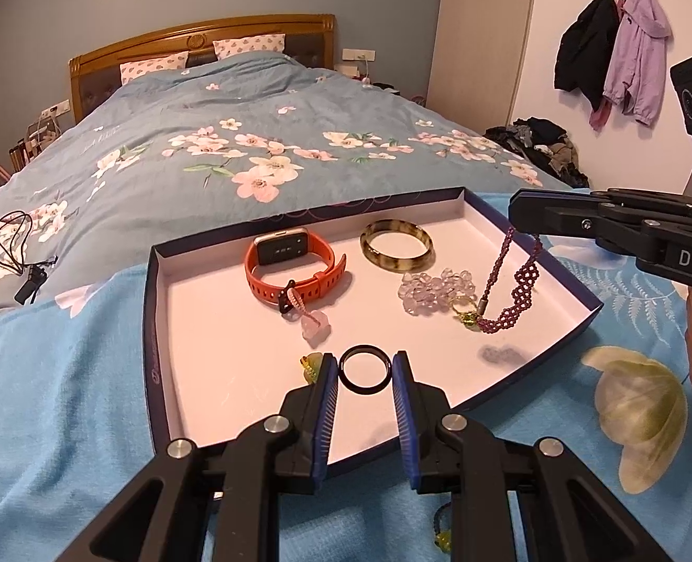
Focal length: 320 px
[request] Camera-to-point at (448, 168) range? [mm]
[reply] 628
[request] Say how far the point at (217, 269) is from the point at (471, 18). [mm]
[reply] 2454
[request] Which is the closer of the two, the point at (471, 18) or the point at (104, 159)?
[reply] point at (104, 159)
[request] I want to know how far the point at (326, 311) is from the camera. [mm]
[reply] 215
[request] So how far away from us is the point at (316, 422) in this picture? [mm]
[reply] 81
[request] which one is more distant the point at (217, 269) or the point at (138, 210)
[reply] point at (138, 210)
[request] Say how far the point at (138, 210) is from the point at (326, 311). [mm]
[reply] 353
